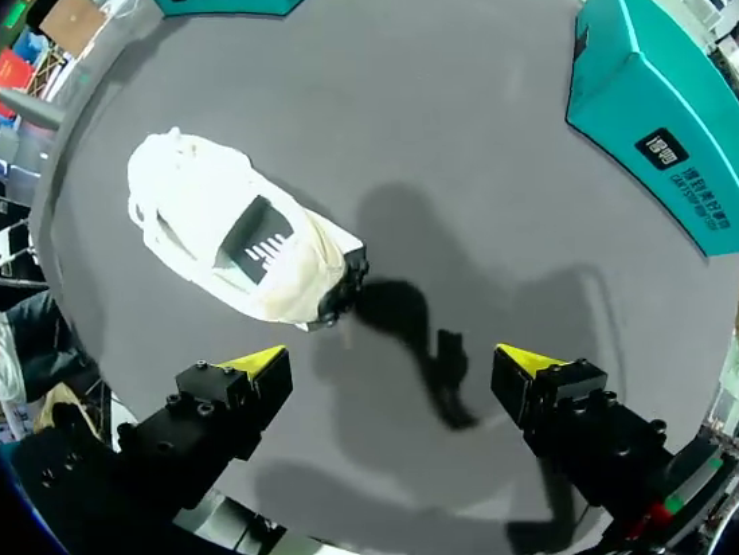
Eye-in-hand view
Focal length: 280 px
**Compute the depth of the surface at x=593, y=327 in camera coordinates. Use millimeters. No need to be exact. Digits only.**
233

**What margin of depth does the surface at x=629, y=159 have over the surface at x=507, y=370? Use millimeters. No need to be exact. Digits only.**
109

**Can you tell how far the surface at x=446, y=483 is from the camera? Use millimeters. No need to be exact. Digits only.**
243

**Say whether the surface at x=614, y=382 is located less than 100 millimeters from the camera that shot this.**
no

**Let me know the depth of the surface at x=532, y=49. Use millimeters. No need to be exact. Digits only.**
234

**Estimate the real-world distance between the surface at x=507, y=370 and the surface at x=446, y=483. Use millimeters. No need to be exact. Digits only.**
241

